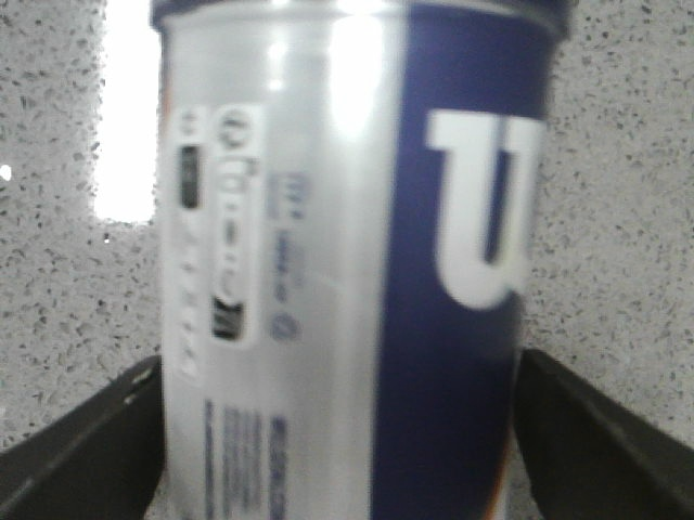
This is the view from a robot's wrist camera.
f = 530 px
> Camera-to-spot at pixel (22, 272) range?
0.143 metres
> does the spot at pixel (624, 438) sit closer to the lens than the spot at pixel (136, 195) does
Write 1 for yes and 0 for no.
1
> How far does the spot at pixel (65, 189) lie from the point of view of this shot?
0.142 metres
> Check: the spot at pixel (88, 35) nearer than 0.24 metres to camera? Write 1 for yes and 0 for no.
1
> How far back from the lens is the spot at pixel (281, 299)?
0.080 metres
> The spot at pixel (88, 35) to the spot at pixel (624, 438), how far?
0.147 metres
